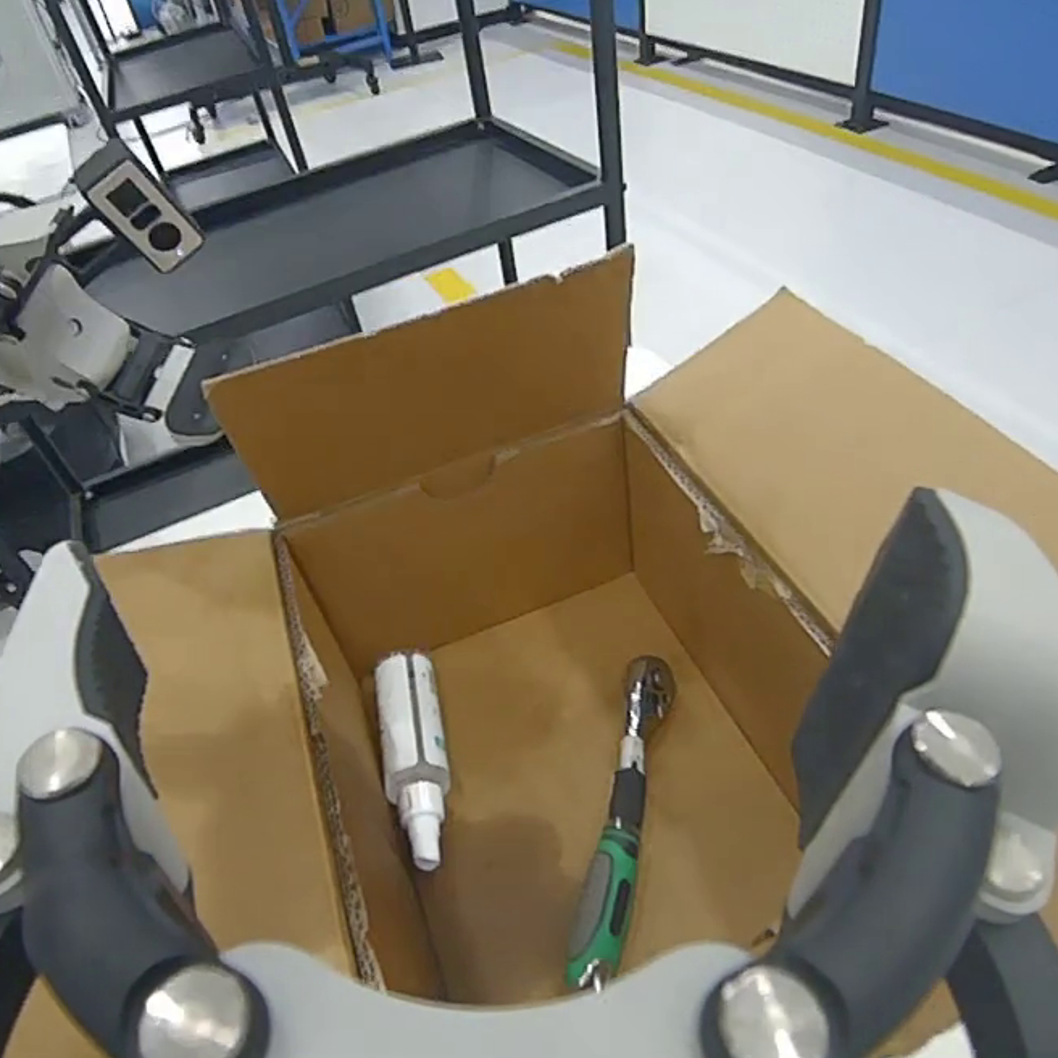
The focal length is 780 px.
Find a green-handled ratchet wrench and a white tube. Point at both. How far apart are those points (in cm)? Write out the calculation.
Green-handled ratchet wrench: at (616, 823), depth ≈ 41.9 cm
White tube: at (410, 752), depth ≈ 44.5 cm
Difference across the image ≈ 11.9 cm
Depth difference = 44.5 − 41.9 = 2.6 cm
Total distance = √(difference across the image² + depth difference²) = √(11.9² + 2.6²) = 12.2 cm
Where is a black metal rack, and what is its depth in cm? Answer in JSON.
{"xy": [415, 171], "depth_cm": 99.8}
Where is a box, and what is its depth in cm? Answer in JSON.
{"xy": [545, 513], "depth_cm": 52.4}
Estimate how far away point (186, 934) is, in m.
0.064
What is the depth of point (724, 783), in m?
0.446
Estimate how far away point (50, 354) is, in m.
0.365
